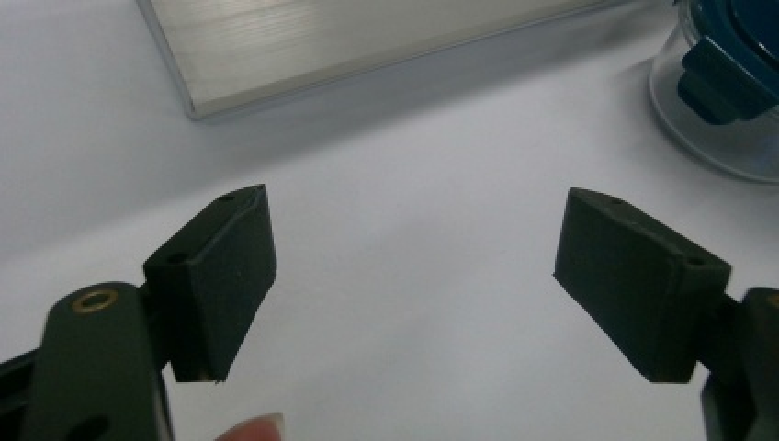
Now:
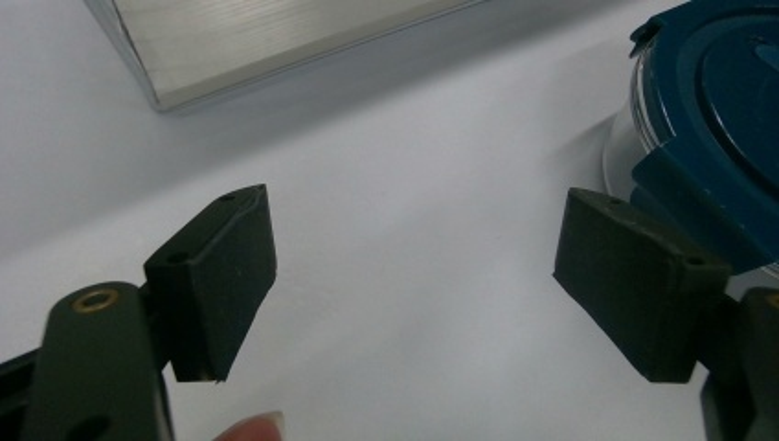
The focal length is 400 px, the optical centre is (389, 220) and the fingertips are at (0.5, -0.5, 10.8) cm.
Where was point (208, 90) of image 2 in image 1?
[240, 103]
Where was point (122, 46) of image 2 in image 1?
[167, 56]
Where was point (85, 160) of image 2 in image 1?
[121, 161]
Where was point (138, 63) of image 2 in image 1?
[178, 74]
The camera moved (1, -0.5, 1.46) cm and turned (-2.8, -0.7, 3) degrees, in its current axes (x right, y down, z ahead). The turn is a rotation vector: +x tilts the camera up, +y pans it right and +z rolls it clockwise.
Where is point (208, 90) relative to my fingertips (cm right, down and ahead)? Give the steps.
Same point in image 1: (240, 103)
Lens distortion: small
Without the rotation = (240, 103) rotated by (2.8, 0.7, -3) degrees = (237, 90)
Disparity in x = 237 − 208 = 29 px
Pixels from centre = 237 − 389 = -152 px
Depth = (focal length × move right − pixels from centre × move ahead) / disparity = (400 × 1 − (-152) × 1.46) / 29 = (400 − (-221.92)) / 29 = 621.92 / 29 = 21.4 cm
Right of the camera = (x − centre x) × depth / focal length = (208 − 389) × 21.4 / 400 = -9.7 cm
Down from the camera = (y − centre y) × depth / focal length = (90 − 220) × 21.4 / 400 = -7.0 cm
From the fingertips = (right, down, depth) − fingertips = (-9.7, -7.0, 21.4) − (0.5, -0.5, 10.8) = (-10.2, -6.5, 10.6) cm
Would closing now pinch that exact spot? no
